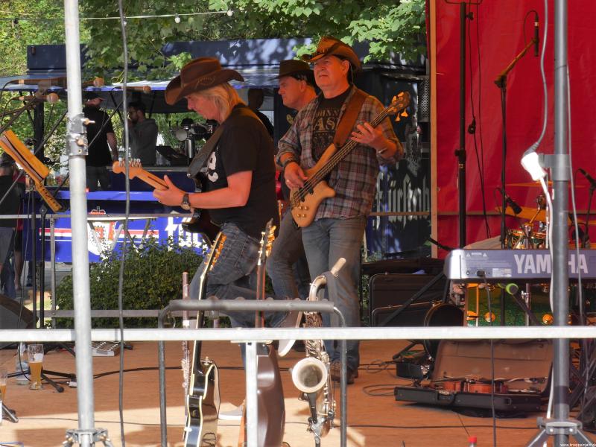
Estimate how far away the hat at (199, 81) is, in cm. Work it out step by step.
Edges: (165, 100), (241, 75)
Actual size ~ 35.6 cm
Size in the image = sqrt((241 - 165)**2 + (100 - 75)**2) = 80 px
Focal length ~ 1410 px
Distance from the camera = focal length * actual size / size in the image = 1410 * 35.6 / 80 = 627.5 cm
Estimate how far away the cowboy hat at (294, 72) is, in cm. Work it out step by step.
Edges: (278, 68), (314, 76)
Actual size ~ 21.8 cm
Size in the image = sqrt((314 - 278)**2 + (76 - 68)**2) = 37 px
Distance from the camera = focal length * actual size / size in the image = 1410 * 21.8 / 37 = 830.8 cm
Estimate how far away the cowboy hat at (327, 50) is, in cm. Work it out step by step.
Edges: (303, 55), (360, 64)
Actual size ~ 31.3 cm
Size in the image = sqrt((360 - 303)**2 + (64 - 55)**2) = 58 px
Distance from the camera = focal length * actual size / size in the image = 1410 * 31.3 / 58 = 760.9 cm
